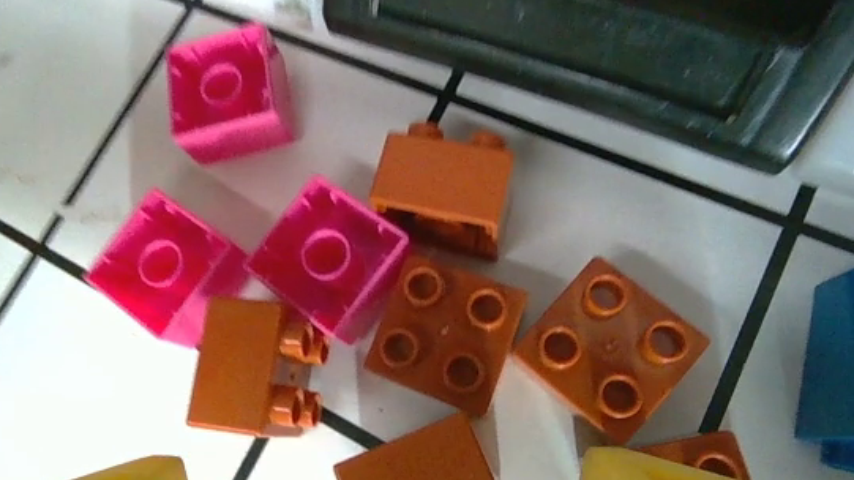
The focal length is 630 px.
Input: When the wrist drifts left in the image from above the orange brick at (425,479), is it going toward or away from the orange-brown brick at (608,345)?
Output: Away from.
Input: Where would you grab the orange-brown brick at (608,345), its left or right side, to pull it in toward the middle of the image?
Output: Left.
